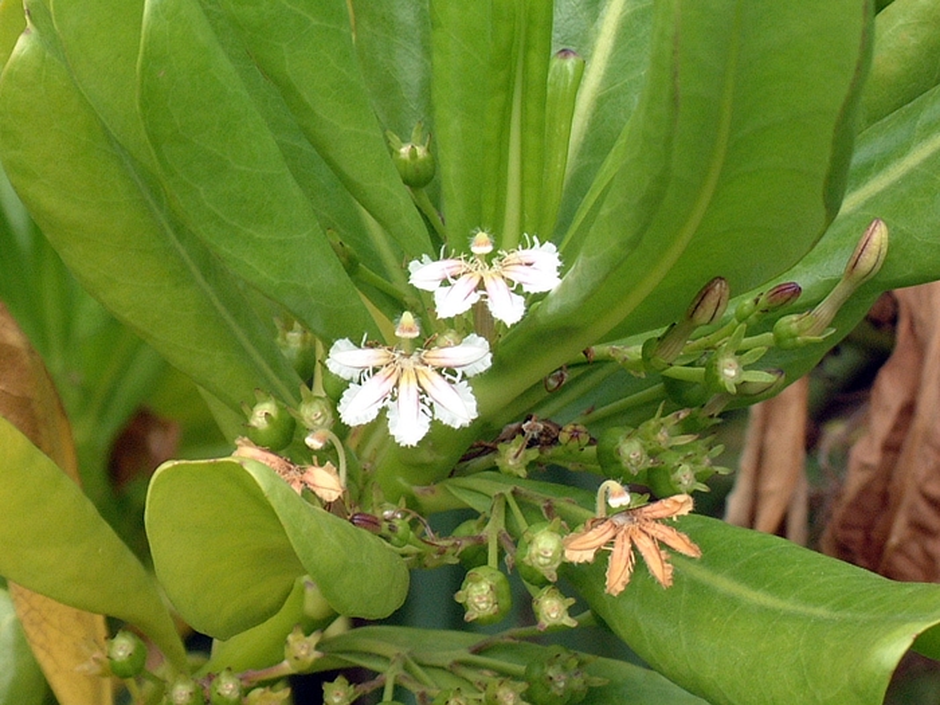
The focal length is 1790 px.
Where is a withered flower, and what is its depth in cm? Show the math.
Pixel: (637, 536)
Edges: (566, 557), (681, 532)
Apparent size = √((681 − 566)² + (557 − 532)²) = 118 px
Real size ≈ 1.7 cm
Distance from the camera = focal length × real size / apparent size = 1790 × 1.7 / 118 = 25.8 cm
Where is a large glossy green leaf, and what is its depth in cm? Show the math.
Pixel: (510, 654)
Edges: (322, 641), (701, 702)
Apparent size = √((701 − 322)² + (702 − 641)²) = 384 px
Real size ≈ 6.6 cm
Distance from the camera = focal length × real size / apparent size = 1790 × 6.6 / 384 = 30.8 cm
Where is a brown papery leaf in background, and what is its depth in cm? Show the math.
Pixel: (774, 467)
Edges: (766, 532), (787, 387)
Apparent size = √((787 − 766)² + (532 − 387)²) = 147 px
Real size ≈ 3.1 cm
Distance from the camera = focal length × real size / apparent size = 1790 × 3.1 / 147 = 37.7 cm
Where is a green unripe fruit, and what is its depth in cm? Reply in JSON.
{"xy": [540, 553], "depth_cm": 27.0}
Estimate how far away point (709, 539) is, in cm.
28.0
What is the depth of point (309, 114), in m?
0.284
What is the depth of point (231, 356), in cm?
29.8
